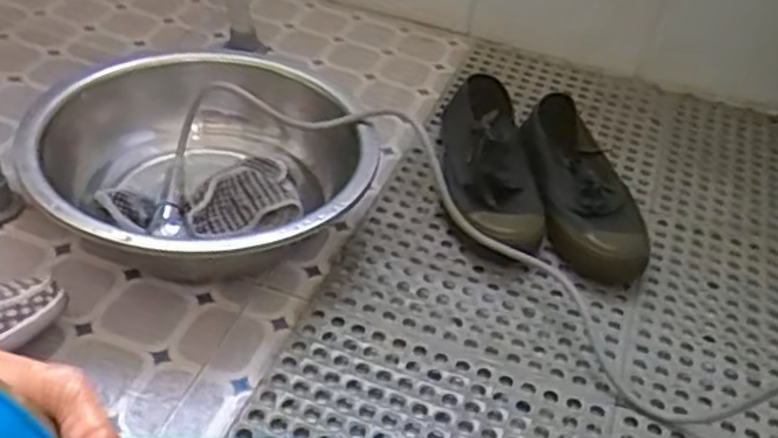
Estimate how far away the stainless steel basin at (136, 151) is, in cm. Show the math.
Opposite edges: (9, 158), (380, 158)
Physical size across the line of sight ≈ 36.1 cm
Apparent size = 380 − 9 = 371 px
Focal length ≈ 810 px
Distance = focal length × physical size ÷ apparent size = 810 × 36.1 ÷ 371 = 78.8 cm
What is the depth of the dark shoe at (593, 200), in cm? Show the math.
Opposite edges: (536, 104), (625, 284)
Physical size across the line of sight ≈ 21.2 cm
Apparent size = √((625 − 536)² + (284 − 104)²) = 201 px
Distance = focal length × physical size ÷ apparent size = 810 × 21.2 ÷ 201 = 85.4 cm
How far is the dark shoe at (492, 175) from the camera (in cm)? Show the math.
Opposite edges: (471, 74), (526, 253)
Physical size across the line of sight ≈ 19.8 cm
Apparent size = √((526 − 471)² + (253 − 74)²) = 187 px
Distance = focal length × physical size ÷ apparent size = 810 × 19.8 ÷ 187 = 85.8 cm
